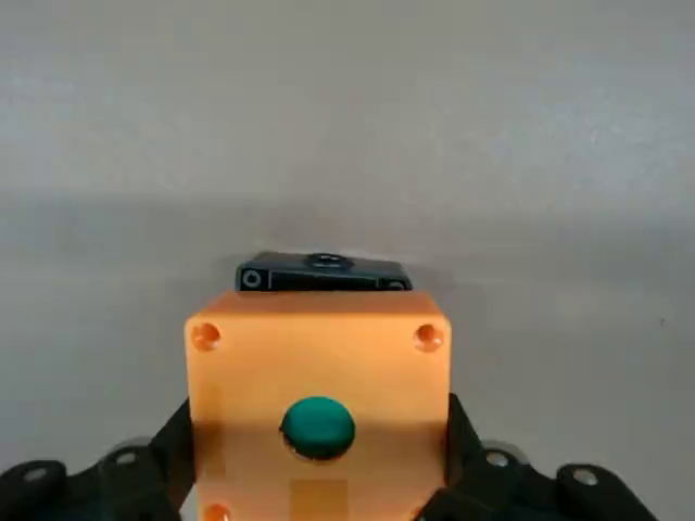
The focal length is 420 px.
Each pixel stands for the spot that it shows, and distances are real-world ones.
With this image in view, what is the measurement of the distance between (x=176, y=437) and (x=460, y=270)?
0.14m

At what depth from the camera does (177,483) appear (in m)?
0.11

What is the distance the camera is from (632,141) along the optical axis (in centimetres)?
18.4

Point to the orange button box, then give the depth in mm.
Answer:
(318, 369), 122 mm

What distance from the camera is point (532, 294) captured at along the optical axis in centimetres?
19.7

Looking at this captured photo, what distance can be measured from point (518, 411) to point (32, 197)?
254 millimetres

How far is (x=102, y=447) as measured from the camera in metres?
0.22

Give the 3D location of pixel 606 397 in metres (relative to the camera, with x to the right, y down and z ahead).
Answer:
(0.127, 0.065, 0.207)

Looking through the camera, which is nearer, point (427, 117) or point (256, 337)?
point (256, 337)

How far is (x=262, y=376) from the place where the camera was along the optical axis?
12.2 cm

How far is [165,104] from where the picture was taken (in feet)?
0.60

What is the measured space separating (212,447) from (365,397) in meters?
0.05

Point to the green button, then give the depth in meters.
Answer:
[318, 424], 0.125 meters

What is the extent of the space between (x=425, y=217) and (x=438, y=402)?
0.09m

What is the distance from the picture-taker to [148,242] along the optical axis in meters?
0.20

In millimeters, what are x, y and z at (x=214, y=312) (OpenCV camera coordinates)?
(-39, 13, 123)

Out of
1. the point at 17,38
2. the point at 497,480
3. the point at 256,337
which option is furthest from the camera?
the point at 17,38

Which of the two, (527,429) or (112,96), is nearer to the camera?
(112,96)

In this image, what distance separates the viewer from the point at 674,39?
17.6 cm
